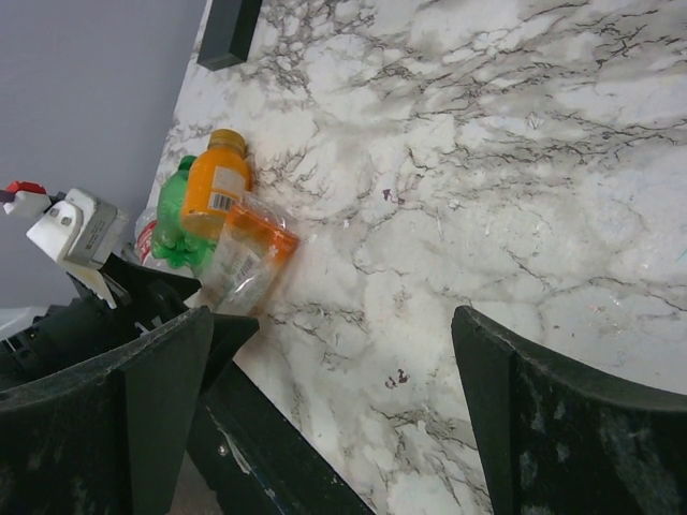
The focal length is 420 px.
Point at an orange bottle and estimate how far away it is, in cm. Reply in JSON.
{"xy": [220, 172], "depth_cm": 43.5}
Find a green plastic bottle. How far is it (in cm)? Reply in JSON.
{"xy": [183, 249], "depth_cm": 47.4}
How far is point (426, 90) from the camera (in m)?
0.313
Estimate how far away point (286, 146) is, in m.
0.434
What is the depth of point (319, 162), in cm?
39.0
